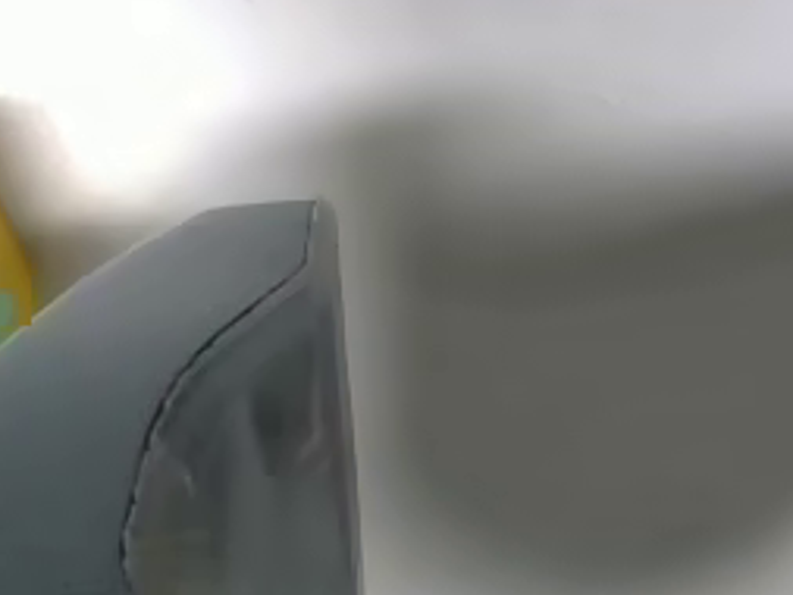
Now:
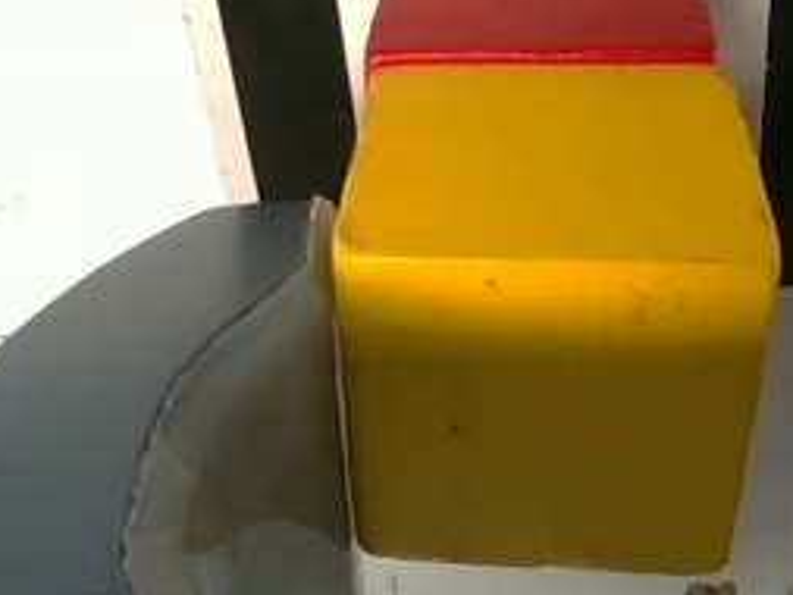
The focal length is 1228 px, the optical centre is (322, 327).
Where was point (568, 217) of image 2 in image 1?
out of view
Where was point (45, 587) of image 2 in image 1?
on the gripper
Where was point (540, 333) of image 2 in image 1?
out of view
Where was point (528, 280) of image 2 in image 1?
out of view
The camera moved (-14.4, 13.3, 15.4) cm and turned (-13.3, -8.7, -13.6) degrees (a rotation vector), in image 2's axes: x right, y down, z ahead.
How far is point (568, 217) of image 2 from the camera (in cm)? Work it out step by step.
Match in image 1: out of view, so can't triangulate
Estimated depth: about 11.1 cm
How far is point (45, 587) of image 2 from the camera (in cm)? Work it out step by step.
Match in image 1: it moves with the camera, so can't triangulate
Estimated depth: about 7.6 cm
